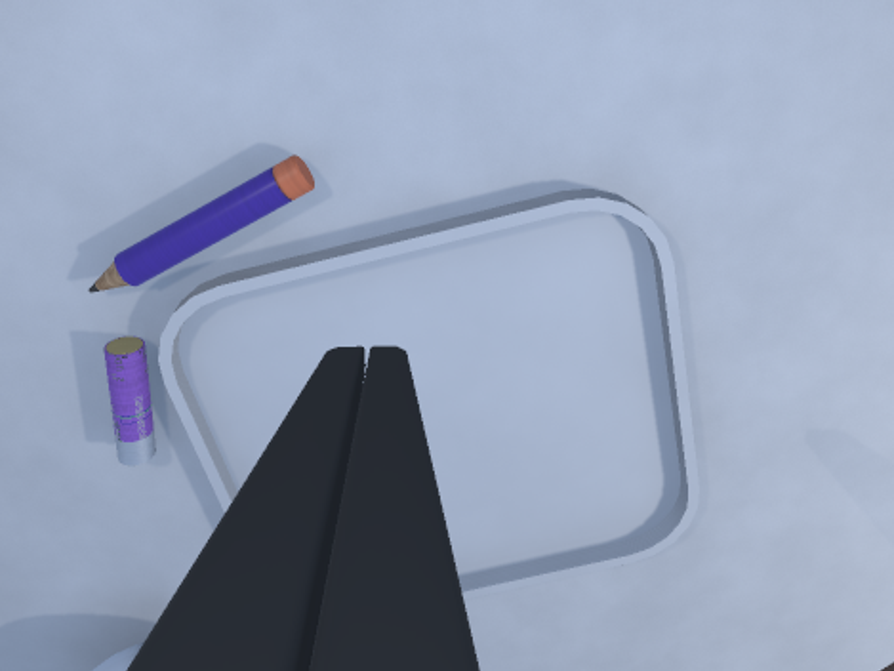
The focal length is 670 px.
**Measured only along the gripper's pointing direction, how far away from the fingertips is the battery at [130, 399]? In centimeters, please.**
18.6 centimeters.

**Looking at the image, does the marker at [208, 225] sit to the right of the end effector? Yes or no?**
No.

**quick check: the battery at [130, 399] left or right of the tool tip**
Left.

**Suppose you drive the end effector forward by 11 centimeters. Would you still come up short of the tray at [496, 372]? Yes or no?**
Yes.

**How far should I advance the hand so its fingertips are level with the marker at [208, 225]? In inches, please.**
7.5 inches.

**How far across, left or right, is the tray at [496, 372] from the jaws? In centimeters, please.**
4.2 centimeters to the right.

